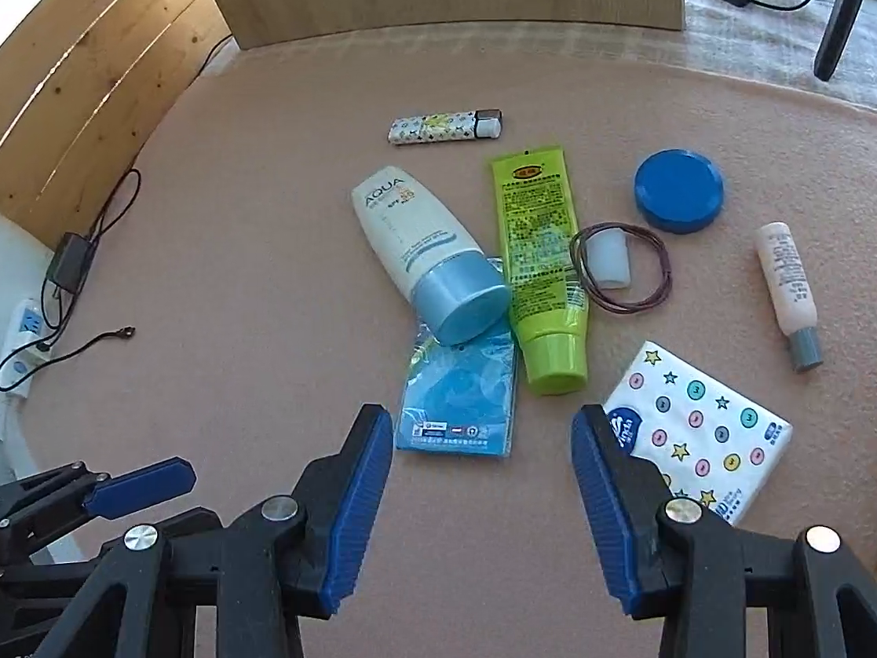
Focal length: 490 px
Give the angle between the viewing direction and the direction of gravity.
32 degrees

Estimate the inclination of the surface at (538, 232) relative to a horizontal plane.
4 degrees

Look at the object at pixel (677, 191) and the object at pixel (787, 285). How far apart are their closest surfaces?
2.5 centimeters

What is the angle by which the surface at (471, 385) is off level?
5 degrees

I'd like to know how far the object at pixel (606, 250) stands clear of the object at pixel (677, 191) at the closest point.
1.7 centimeters

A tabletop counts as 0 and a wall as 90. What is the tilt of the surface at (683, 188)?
3 degrees

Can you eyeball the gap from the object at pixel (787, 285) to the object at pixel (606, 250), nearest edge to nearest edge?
6.7 centimeters

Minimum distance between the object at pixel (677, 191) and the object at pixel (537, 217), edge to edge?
3.4 centimeters

